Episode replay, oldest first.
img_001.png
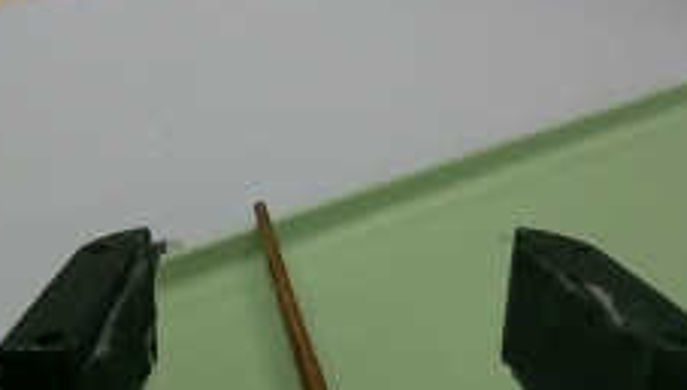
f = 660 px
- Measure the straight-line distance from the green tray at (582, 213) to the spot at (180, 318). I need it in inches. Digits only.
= 6.8
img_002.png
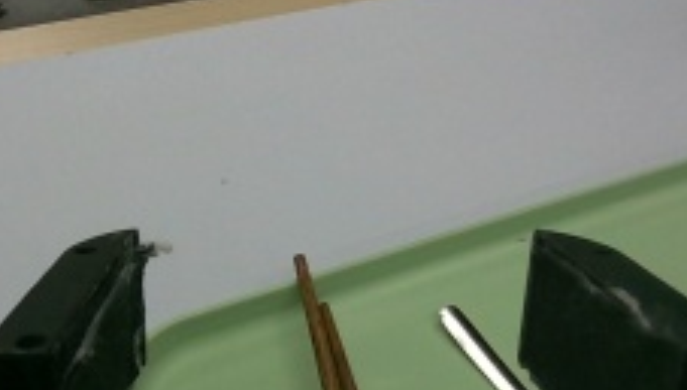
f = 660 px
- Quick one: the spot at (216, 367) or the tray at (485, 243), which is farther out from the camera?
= tray at (485, 243)
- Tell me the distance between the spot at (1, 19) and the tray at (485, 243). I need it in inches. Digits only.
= 79.1
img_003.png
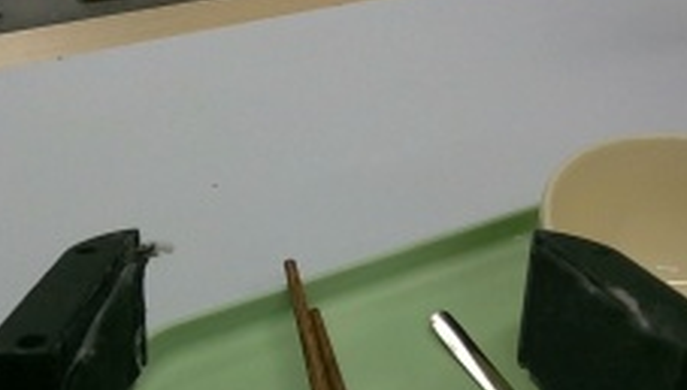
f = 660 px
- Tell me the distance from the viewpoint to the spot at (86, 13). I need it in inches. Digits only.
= 78.1
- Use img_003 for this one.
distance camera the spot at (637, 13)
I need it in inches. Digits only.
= 20.2
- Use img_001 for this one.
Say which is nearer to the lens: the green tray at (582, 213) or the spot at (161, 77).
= green tray at (582, 213)
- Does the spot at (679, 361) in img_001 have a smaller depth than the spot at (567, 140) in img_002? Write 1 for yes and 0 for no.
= 1
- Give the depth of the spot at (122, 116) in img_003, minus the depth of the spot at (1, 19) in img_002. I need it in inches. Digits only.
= -60.4
